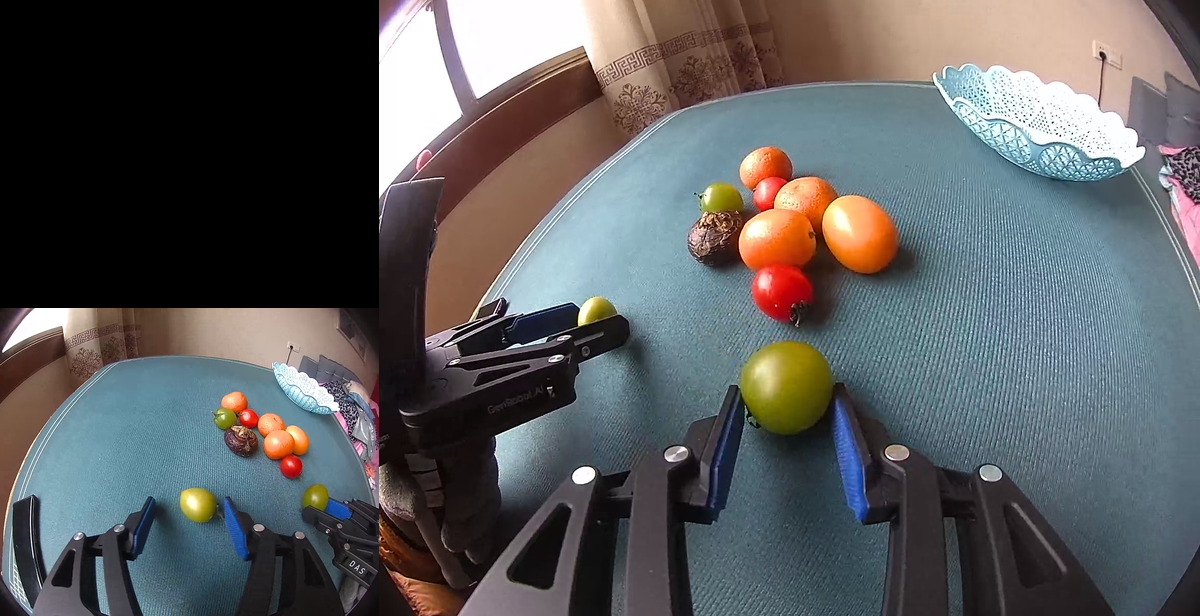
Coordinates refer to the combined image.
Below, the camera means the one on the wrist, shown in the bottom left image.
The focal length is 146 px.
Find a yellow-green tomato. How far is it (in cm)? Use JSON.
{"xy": [197, 505], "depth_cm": 10.5}
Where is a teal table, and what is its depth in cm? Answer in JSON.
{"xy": [133, 431], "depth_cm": 17.5}
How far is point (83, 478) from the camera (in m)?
0.13
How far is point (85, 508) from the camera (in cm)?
11.4
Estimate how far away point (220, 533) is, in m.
0.11
